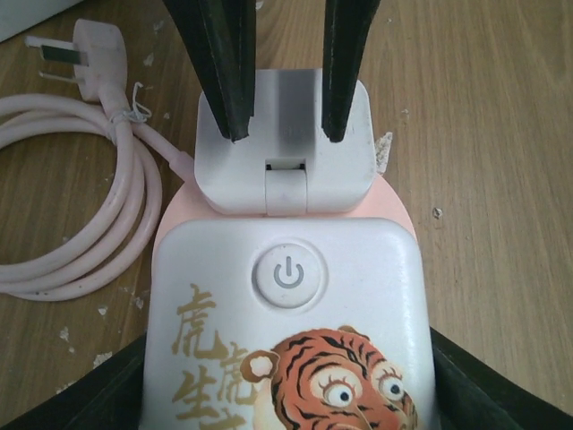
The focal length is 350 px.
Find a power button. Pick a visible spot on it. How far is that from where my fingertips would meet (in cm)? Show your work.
Where the fingertips would meet: pixel (287, 344), depth ~ 9.5 cm
Power button: pixel (289, 270), depth ~ 6.9 cm
Forward = object depth - fingertip depth = 6.9 - 9.5 = -2.6 cm
Right of the fingertips ~ 0.0 cm
Down from the fingertips ~ -2.4 cm
Distance = sqrt(forward**2 + right**2 + down**2) = sqrt((-2.6)**2 + 0.0**2 + (-2.4)**2) = 3.5 cm
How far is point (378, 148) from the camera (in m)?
0.177
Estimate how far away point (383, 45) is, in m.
0.197
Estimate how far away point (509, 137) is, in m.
0.179
